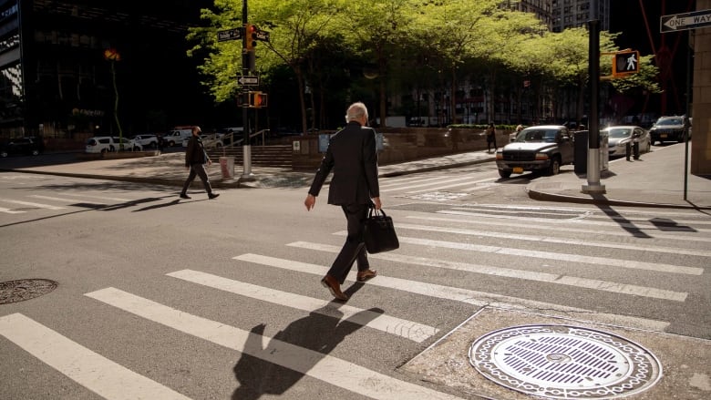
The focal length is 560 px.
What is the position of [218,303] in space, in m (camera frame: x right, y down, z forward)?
(-1.30, 0.99, 5.35)

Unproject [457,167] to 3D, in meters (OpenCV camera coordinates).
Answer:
(4.75, -1.53, 26.28)

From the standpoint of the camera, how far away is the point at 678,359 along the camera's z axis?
379cm

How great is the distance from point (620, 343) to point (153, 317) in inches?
151

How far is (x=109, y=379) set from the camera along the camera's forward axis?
12.2 ft

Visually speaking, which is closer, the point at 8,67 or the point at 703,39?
the point at 703,39

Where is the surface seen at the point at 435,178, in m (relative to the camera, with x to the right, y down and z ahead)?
(2.96, -0.81, 20.92)

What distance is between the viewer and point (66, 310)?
5270mm

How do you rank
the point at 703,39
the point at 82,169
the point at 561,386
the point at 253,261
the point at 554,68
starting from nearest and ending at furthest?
the point at 561,386 < the point at 253,261 < the point at 703,39 < the point at 82,169 < the point at 554,68

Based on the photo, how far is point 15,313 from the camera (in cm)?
520

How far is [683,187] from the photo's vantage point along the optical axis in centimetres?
1423

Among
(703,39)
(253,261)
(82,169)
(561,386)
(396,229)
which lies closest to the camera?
(561,386)

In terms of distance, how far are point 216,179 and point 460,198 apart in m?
9.78

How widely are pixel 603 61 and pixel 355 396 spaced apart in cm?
5088

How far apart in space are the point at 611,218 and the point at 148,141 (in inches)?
1963

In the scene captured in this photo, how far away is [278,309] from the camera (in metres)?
5.14

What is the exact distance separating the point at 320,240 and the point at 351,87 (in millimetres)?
47044

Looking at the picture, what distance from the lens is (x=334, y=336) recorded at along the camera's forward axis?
4426mm

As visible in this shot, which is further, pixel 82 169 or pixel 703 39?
pixel 82 169

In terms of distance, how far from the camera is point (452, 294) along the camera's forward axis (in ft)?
17.8

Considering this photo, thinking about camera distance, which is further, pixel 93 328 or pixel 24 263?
pixel 24 263

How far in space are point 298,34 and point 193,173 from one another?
49.3ft

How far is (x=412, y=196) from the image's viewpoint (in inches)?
594
